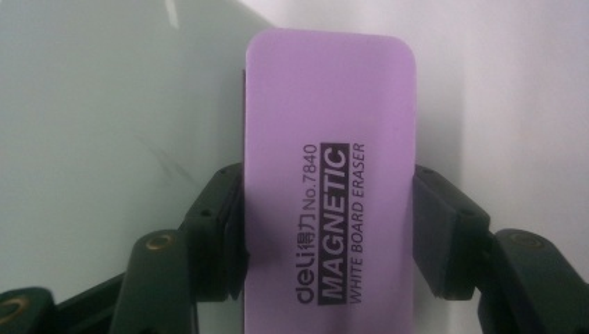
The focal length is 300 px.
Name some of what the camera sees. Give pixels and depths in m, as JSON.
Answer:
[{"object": "purple eraser", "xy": [327, 173], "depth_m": 0.078}]

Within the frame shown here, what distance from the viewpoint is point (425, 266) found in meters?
0.076

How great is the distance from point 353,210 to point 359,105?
28mm

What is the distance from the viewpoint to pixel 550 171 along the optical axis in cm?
11.4

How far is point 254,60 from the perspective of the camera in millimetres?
78

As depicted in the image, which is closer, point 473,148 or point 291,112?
point 291,112

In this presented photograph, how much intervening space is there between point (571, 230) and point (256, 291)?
115mm

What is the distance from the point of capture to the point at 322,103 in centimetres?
7.9

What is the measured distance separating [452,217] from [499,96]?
92 millimetres

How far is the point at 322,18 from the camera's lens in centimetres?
17.9

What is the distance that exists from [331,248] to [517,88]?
11.2 cm

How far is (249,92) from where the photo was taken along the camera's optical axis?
7.8 cm

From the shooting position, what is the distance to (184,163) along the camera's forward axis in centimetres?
18.3

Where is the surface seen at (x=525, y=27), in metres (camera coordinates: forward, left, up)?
(0.130, -0.101, 0.061)

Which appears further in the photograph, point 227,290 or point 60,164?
point 60,164

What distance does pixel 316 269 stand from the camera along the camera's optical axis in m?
0.076

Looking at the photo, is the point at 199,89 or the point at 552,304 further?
the point at 199,89

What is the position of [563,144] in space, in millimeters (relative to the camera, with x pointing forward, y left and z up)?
(115, -104, 9)
